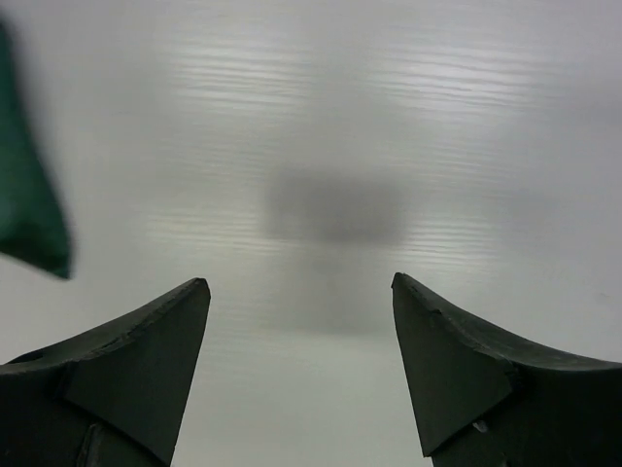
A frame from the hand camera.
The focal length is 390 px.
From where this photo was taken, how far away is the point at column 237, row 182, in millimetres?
195 millimetres
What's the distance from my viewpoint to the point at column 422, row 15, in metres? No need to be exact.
0.16 metres
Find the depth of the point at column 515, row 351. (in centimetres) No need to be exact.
8 centimetres
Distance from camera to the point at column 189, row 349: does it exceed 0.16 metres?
no
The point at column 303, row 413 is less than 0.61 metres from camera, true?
yes
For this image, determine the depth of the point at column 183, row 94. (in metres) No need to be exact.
0.18 metres
